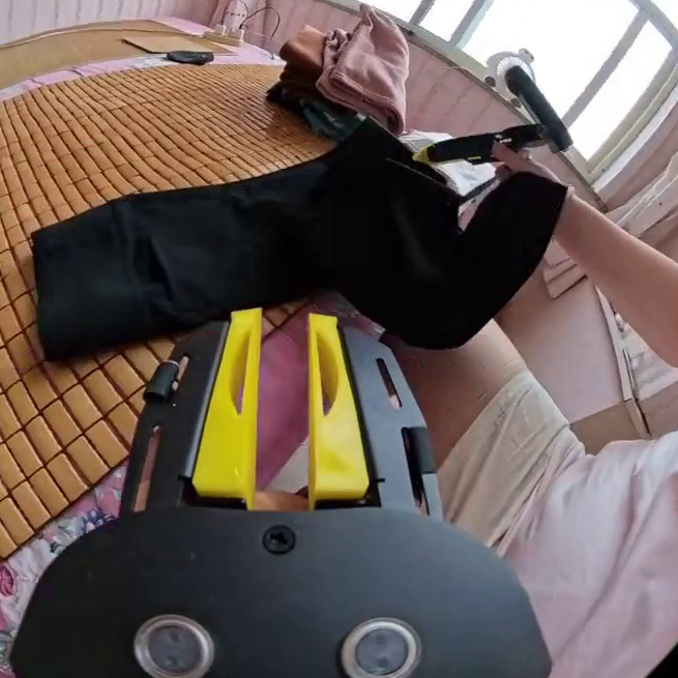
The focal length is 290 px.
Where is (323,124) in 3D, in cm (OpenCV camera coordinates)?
(-2.2, -55.3, 63.1)

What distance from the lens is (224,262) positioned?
31.9 cm

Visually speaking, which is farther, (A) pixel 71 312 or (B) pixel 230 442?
(A) pixel 71 312

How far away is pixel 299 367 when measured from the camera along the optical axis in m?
0.331

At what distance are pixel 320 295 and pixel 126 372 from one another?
0.845ft

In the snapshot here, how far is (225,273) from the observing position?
0.313 m

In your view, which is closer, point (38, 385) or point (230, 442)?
point (230, 442)

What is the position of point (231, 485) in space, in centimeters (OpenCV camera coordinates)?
(-2.4, 3.5, 6.1)

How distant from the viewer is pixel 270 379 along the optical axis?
0.307 meters

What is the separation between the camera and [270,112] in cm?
60.6

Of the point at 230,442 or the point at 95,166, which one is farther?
the point at 95,166

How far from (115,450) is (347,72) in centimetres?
81.6

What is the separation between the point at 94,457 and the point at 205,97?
31.39 inches

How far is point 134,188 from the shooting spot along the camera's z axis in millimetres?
319

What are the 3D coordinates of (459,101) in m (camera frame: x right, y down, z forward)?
(0.753, -1.312, 1.264)

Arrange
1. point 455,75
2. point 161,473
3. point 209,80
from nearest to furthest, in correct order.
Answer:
point 161,473 < point 209,80 < point 455,75

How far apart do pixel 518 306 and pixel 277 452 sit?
1845mm

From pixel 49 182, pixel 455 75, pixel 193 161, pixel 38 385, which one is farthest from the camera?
pixel 455 75

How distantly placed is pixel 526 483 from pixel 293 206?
44.4 cm

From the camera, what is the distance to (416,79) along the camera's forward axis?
1281mm

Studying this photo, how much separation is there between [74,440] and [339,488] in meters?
0.262

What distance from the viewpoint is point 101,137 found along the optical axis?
1.066 ft

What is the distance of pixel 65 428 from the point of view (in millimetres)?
178
